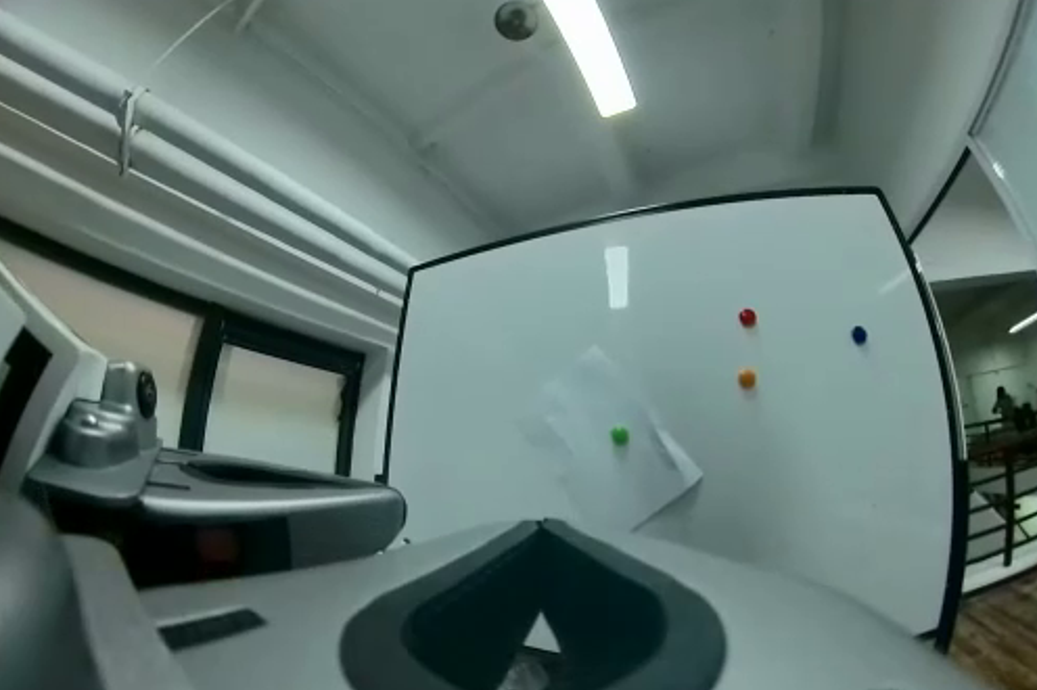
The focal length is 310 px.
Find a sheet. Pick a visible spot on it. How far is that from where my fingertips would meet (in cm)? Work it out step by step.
Where the fingertips would meet: pixel (522, 513), depth ≈ 10.7 cm
Sheet: pixel (592, 412), depth ≈ 55.6 cm
Forward = object depth - fingertip depth = 55.6 - 10.7 = 44.9 cm
Right of the fingertips ≈ 9.8 cm
Down from the fingertips ≈ 3.3 cm
Distance = √(forward² + right² + down²) = √(44.9² + 9.8² + 3.3²) = 46.1 cm
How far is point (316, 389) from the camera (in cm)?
163.8
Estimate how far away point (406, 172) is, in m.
1.93
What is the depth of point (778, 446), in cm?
42.9
